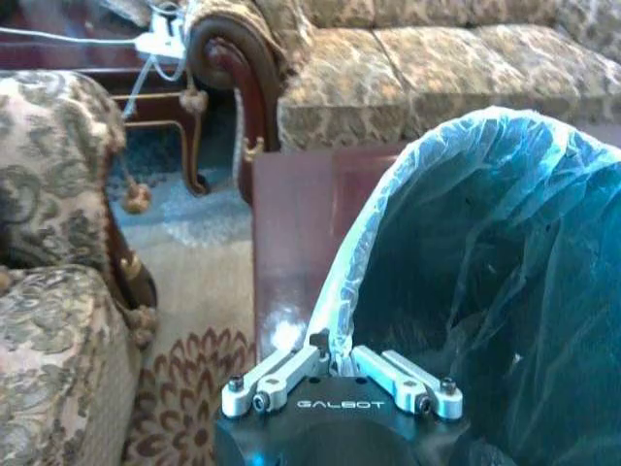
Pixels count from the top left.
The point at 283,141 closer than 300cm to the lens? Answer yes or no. yes
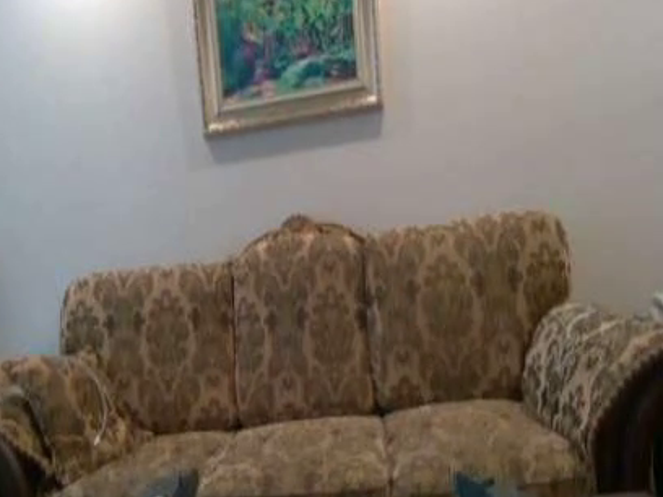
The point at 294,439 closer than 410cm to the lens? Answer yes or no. yes
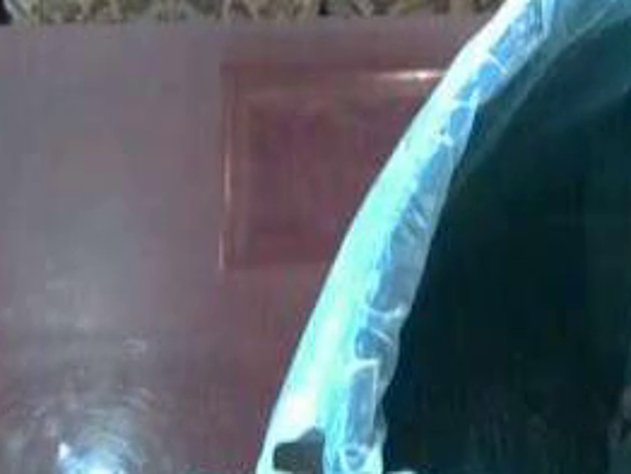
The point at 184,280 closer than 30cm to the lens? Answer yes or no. no
